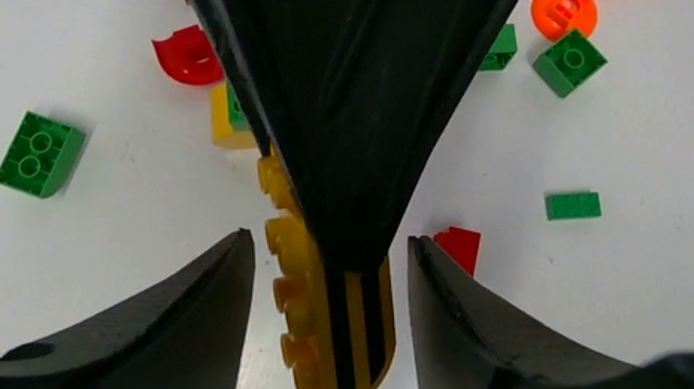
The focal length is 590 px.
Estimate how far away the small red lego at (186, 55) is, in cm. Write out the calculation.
Actual size ≈ 3.8 cm
Endpoints: (176, 32), (199, 85)
Apparent size = √((199 − 176)² + (85 − 32)²) = 58 px
Distance = focal length × actual size ÷ apparent size = 590 × 3.8 ÷ 58 = 38.7 cm
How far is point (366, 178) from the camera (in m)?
0.121
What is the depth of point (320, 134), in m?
0.116
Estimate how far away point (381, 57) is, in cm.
11.6
